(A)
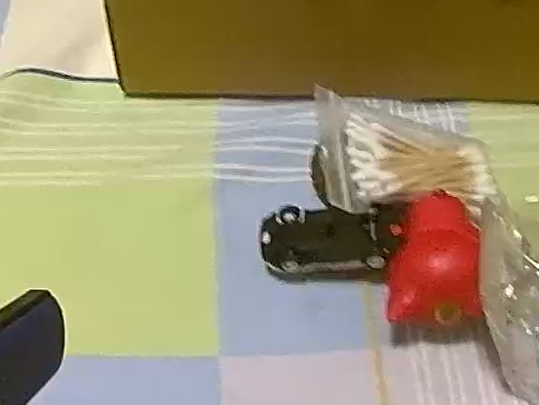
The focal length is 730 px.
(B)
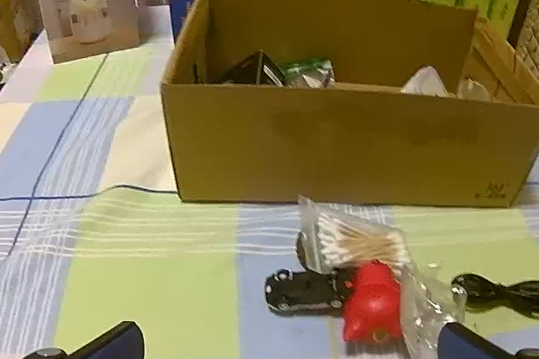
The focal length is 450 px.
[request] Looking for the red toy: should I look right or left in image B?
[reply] right
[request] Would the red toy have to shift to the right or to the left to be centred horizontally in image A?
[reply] left
